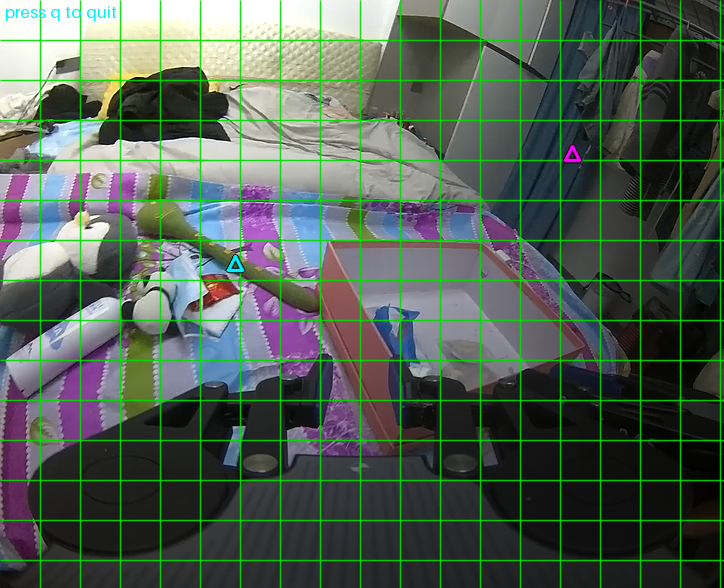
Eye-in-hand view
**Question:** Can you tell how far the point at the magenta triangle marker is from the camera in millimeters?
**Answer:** roughly 1874 mm

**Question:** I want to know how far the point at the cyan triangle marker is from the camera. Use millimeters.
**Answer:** roughly 564 mm

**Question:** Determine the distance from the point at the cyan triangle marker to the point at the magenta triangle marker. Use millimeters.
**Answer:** roughly 2292 mm

